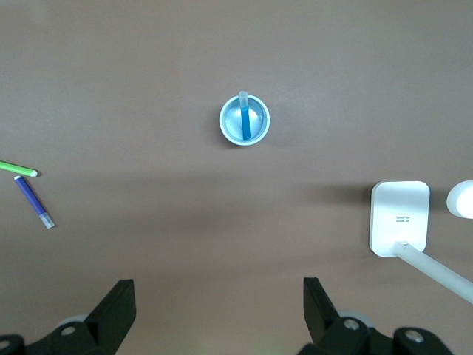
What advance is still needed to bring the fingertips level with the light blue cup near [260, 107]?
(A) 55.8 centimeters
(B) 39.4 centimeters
(B) 39.4 centimeters
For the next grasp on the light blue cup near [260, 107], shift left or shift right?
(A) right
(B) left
(A) right
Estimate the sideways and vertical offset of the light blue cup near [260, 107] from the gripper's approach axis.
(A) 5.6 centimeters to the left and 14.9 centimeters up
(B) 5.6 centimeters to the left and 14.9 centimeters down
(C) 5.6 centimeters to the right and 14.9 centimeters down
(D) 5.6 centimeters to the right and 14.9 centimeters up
(D) 5.6 centimeters to the right and 14.9 centimeters up
